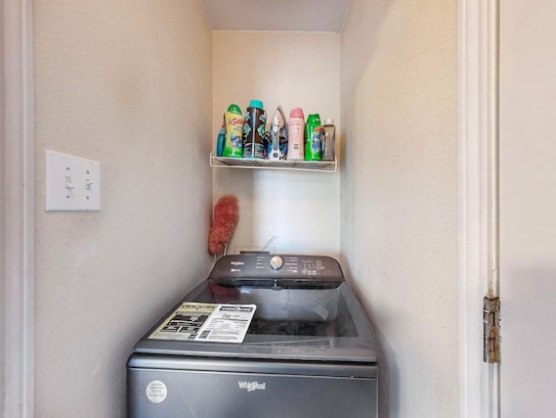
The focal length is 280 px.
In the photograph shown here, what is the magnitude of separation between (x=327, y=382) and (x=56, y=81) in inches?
33.2

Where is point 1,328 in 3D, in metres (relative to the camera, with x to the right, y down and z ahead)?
(-0.42, 0.18, 0.40)

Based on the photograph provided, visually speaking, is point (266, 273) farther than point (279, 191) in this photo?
No

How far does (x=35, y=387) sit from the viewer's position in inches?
18.2

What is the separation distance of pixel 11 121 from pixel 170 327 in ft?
2.01

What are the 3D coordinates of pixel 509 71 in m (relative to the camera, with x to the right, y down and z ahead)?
(0.37, -0.22, 0.46)

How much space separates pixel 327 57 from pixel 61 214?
66.1 inches

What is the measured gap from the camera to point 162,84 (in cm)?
97

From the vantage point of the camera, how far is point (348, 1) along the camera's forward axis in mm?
1420

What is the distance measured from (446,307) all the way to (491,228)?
186 mm

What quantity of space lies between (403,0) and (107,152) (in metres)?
0.88

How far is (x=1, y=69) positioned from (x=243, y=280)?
3.57 feet

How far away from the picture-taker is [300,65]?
1697mm

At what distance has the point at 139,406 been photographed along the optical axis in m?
0.64

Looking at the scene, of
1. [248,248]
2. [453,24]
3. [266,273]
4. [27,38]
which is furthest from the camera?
[248,248]

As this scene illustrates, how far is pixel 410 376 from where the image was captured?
70cm

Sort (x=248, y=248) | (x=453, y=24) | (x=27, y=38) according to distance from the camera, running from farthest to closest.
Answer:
(x=248, y=248) > (x=453, y=24) > (x=27, y=38)

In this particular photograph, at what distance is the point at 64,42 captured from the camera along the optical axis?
1.75ft

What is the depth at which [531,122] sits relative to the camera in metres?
0.42

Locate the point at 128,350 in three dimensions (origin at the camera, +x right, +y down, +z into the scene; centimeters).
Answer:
(-42, 39, 75)

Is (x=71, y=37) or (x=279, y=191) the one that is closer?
(x=71, y=37)

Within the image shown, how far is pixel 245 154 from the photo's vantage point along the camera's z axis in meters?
1.41

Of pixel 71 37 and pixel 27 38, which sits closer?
pixel 27 38
